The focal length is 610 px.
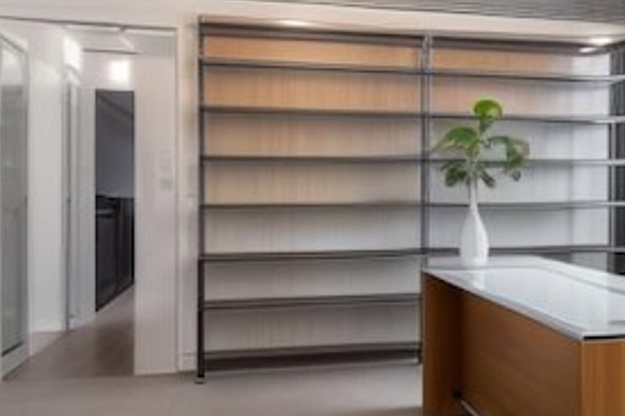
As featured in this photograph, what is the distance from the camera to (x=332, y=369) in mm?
4156

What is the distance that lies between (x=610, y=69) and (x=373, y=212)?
7.32ft

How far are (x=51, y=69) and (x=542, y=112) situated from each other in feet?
13.3

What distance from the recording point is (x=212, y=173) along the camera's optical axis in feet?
14.1

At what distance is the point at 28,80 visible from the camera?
4980 mm

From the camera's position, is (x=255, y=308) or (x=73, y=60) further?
(x=73, y=60)

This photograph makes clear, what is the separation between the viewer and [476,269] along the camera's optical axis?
303 cm

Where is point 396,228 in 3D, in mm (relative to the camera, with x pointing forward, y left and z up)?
(4408, -636, -147)

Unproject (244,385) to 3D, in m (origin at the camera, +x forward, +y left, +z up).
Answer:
(3.91, 0.39, -1.10)

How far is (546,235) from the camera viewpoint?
15.1 ft

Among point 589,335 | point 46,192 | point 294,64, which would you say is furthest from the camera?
point 46,192

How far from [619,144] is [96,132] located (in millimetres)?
5135

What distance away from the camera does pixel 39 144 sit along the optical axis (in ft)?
17.6

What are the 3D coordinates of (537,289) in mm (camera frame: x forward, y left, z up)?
(2337, -902, -324)

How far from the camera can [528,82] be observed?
4532 millimetres

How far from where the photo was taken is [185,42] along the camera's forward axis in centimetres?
422

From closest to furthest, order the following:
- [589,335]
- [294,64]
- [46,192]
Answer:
[589,335] < [294,64] < [46,192]

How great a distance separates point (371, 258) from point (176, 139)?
1559 mm

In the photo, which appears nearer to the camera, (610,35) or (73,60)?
(610,35)

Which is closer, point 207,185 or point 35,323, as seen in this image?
point 207,185

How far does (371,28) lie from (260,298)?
6.46ft

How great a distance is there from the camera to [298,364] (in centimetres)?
419

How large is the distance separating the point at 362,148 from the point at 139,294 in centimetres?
183
